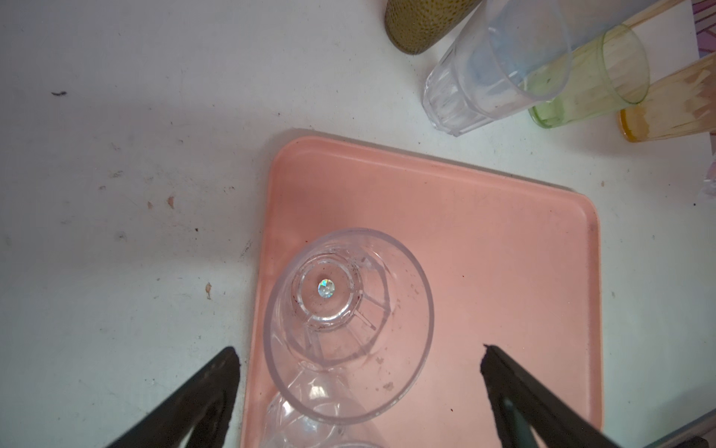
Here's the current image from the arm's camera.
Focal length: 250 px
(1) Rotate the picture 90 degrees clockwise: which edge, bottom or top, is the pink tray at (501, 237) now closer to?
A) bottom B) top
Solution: A) bottom
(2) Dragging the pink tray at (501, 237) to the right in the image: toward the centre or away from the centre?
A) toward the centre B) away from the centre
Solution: B) away from the centre
